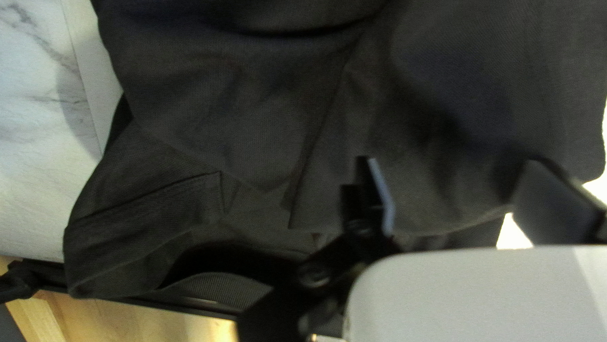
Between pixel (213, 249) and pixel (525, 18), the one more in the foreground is pixel (525, 18).
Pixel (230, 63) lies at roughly 13.4 centimeters from the camera.
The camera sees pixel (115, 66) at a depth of 13.9 centimeters.
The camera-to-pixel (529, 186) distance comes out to 14.1 centimeters.
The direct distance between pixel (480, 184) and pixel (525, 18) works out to 6.3 centimeters.
